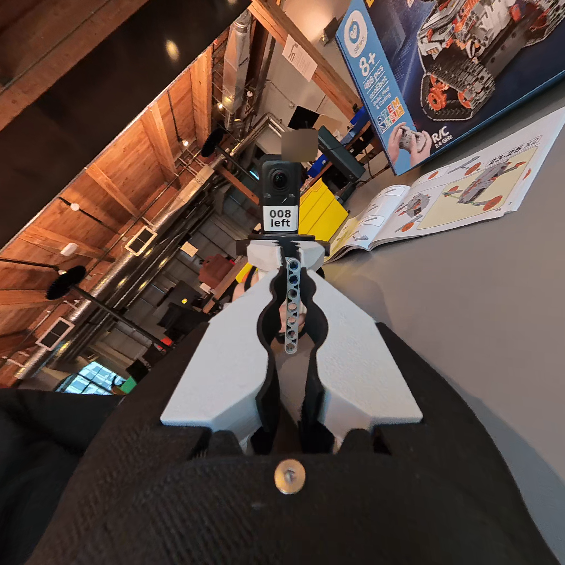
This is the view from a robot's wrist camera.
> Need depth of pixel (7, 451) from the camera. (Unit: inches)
10.2
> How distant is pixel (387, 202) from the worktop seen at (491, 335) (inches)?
11.6
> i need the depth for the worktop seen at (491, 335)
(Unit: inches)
5.6
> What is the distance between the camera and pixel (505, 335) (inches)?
5.4
